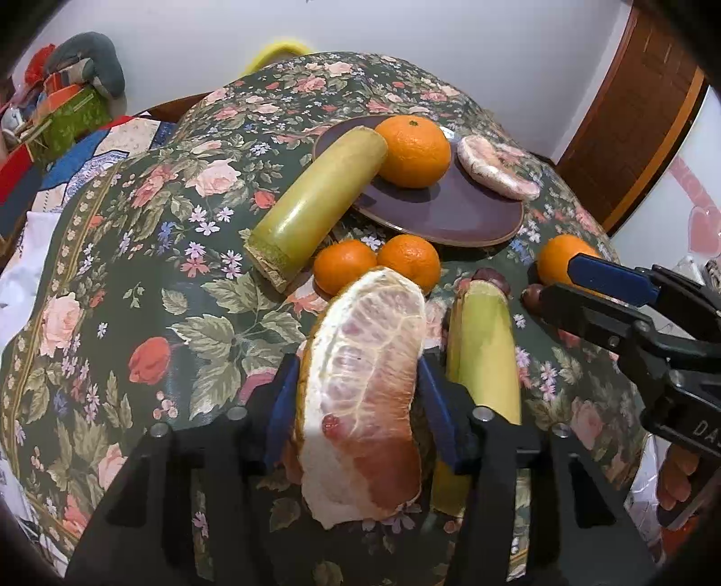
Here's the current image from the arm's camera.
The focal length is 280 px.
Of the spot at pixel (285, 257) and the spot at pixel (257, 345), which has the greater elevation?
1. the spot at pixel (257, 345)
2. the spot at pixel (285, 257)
2

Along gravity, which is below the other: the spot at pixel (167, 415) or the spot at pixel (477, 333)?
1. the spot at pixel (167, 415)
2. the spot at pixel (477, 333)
1

